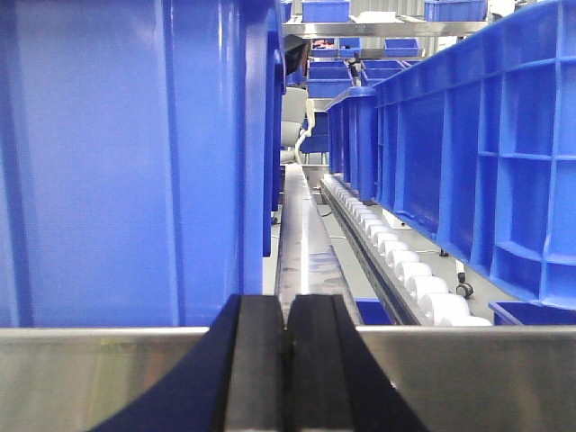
**Estimate depth: the tall blue wall at pixel (118, 162).**
Looks like 198mm.

**Checking: how far is pixel (53, 235) from my camera right now?**
Close to 207mm.

**Work out how far pixel (45, 223) is from the camera's viewpoint.**
The camera is 207mm from pixel (45, 223).

**distance from camera to pixel (166, 47)?**
About 196mm from the camera.

**Where along the depth axis is pixel (447, 56), counting from the camera?**
Around 355mm.

**Depth reading at pixel (524, 166)?**
Its depth is about 248mm.

**What is the depth value of pixel (119, 173)?**
Looks like 199mm.

**Distance of pixel (87, 313) from the lens?**
The camera is 219mm from pixel (87, 313).

